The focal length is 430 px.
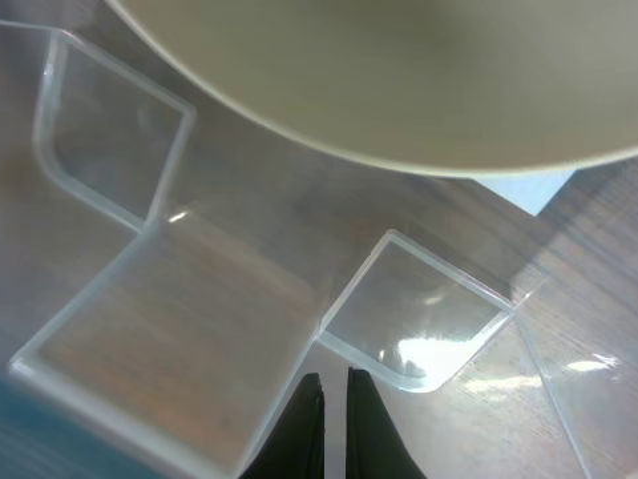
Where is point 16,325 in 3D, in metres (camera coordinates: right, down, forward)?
(-0.212, 0.060, 0.303)

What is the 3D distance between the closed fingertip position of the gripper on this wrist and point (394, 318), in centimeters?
13.0

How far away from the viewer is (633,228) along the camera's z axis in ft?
0.566

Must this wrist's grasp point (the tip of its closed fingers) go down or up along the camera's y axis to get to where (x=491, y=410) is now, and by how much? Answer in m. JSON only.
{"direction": "down", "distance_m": 0.058}

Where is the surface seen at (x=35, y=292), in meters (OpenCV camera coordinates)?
(-0.185, 0.034, 0.282)

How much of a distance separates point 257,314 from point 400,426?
0.107m

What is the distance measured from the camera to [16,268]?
0.276 metres

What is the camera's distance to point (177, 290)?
0.249m

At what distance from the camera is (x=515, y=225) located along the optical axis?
0.184 metres

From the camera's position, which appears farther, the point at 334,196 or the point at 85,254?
the point at 85,254

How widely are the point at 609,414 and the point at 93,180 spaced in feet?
0.960

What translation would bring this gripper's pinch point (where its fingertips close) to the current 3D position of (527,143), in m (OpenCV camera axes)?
(0.047, -0.057, 0.004)

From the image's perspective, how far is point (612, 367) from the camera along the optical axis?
0.664ft

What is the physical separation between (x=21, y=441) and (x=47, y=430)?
0.041m

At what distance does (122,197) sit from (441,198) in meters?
0.163

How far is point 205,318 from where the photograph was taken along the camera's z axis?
9.97 inches

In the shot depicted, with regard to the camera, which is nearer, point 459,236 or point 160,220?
point 459,236

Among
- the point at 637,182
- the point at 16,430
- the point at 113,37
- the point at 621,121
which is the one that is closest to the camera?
the point at 621,121

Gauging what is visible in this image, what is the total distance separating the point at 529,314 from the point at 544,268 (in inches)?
1.00

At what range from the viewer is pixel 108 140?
21.6 centimetres

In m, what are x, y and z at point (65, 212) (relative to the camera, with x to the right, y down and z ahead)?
(-0.143, -0.016, 0.245)

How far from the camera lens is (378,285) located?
0.213 m

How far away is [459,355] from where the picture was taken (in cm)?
22.0

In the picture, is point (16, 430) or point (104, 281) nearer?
point (104, 281)

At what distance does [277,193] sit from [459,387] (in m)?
0.140

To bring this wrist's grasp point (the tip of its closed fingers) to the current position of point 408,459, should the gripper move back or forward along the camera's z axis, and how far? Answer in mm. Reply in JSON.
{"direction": "back", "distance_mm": 36}

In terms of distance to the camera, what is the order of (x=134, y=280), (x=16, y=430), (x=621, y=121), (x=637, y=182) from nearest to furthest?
1. (x=621, y=121)
2. (x=637, y=182)
3. (x=134, y=280)
4. (x=16, y=430)
